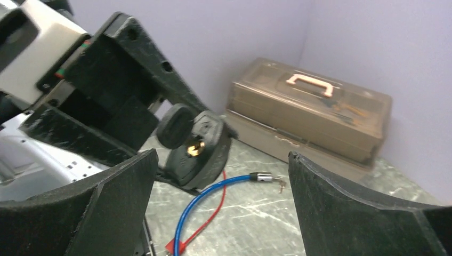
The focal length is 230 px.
how far left-right is the black padlock at (196, 160) relative to the hand
A rough figure will do. Use a full sentence. Answer: For the fingers to line up with the black padlock at (196, 160), the hand should shift 17 mm to the left.
Quick one: depth of the black padlock at (196, 160)? A rough figure will do. Use a full sentence. Answer: From the viewpoint of this photo, the black padlock at (196, 160) is 161 mm away.
